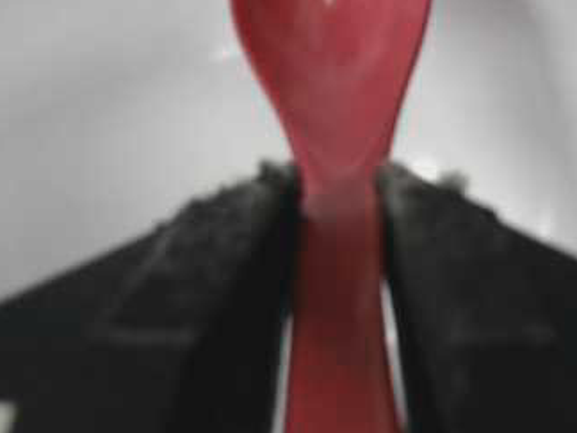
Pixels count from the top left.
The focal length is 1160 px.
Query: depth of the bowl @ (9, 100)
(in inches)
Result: It's roughly 10.4in from the lens.
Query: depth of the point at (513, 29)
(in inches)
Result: It's roughly 9.4in from the lens.
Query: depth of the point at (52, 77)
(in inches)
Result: It's roughly 10.6in from the lens.
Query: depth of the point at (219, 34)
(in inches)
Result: It's roughly 11.0in from the lens.
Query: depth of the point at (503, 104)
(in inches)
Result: It's roughly 9.9in from the lens.
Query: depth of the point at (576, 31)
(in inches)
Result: It's roughly 8.5in from the lens.
